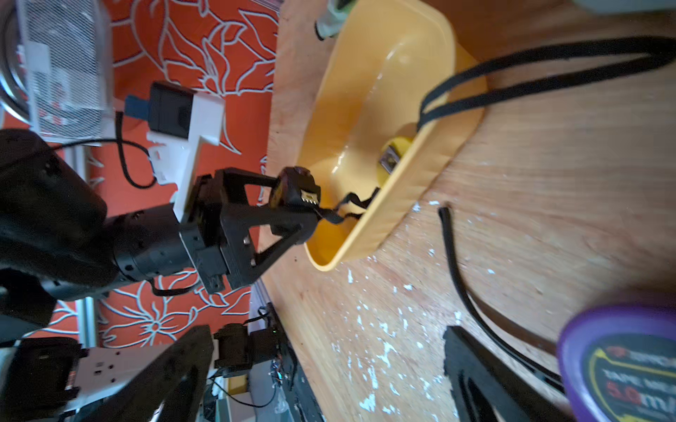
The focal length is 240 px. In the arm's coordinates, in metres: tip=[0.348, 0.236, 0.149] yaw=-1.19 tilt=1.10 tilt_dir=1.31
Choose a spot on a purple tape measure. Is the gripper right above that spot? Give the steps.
Purple tape measure: at (609, 389)
Going straight down, the gripper lands at: (499, 293)
Error right in the picture ≈ 0.054 m
Error up in the picture ≈ -0.023 m
Picture right, in the arm's axes = (cos(yaw), sin(yaw)) = (cos(-1.19), sin(-1.19)) = (0.372, -0.928)
Picture up, in the arm's axes = (-sin(yaw), cos(yaw)) = (0.928, 0.372)
Move = error right · picture right + error up · picture up = 0.054 · (0.372, -0.928) + (-0.023) · (0.928, 0.372) = (-0.001, -0.059) m
Target = tip + move = (0.348, 0.236) + (-0.001, -0.059) = (0.347, 0.177) m
Distance to move = √((-0.001)² + (-0.059)²) = 0.059 m
Lined up (within 0.02 m)? 0.059 ≥ 0.02, so no
